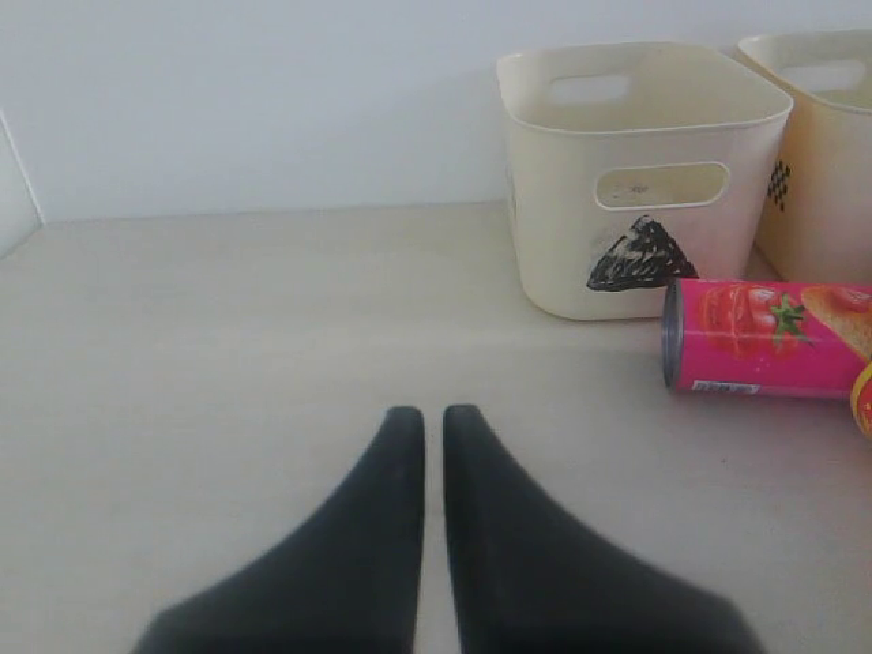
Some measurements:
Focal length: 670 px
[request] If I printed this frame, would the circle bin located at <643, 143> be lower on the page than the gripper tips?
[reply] No.
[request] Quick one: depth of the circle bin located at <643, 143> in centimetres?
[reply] I'd say 39.8 cm.
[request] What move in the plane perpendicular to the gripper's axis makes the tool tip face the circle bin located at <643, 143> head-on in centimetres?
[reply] Move the gripper 12.3 cm to the right and 1.7 cm up.
